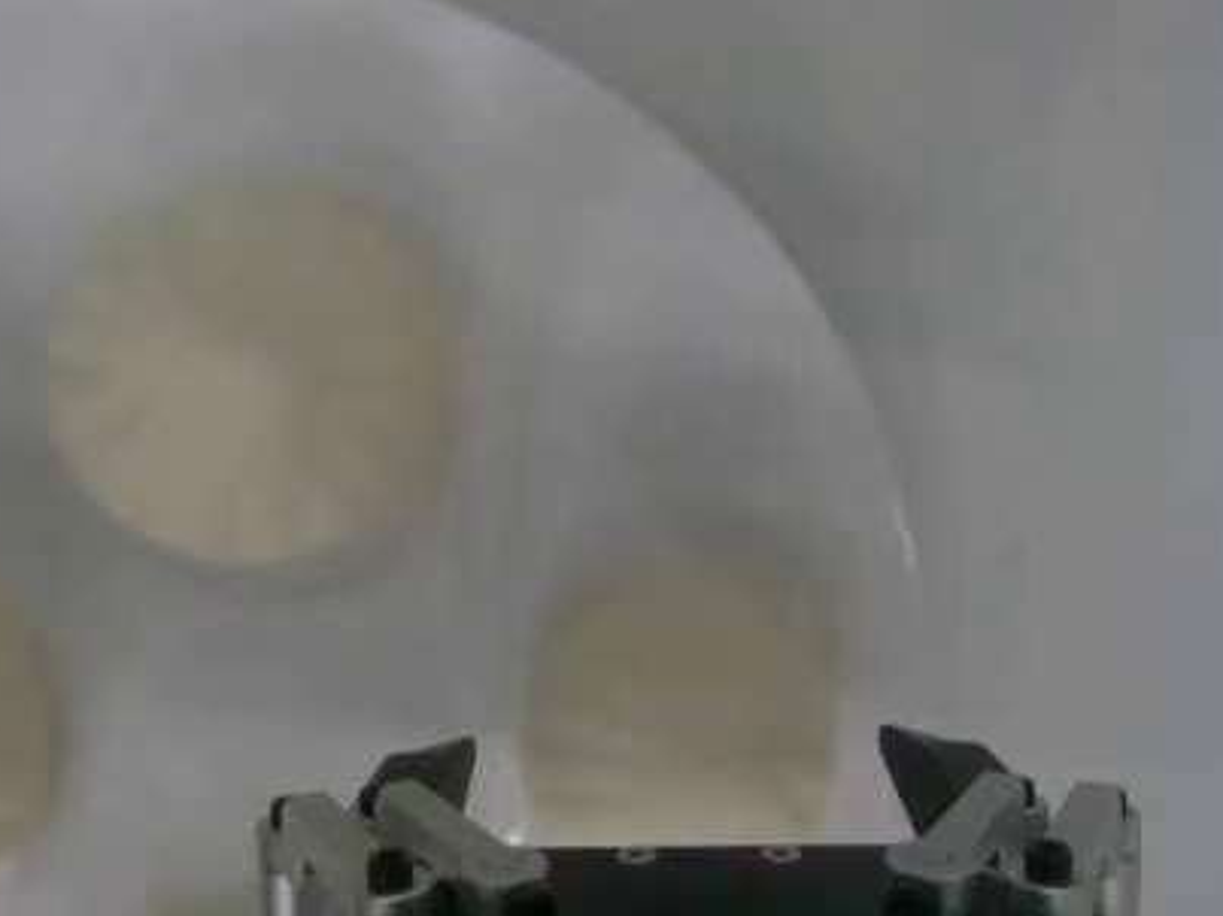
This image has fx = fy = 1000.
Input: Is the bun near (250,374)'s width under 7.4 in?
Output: Yes.
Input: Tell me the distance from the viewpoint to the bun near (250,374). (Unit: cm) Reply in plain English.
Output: Looking through the camera, the bun near (250,374) is about 21.8 cm away.
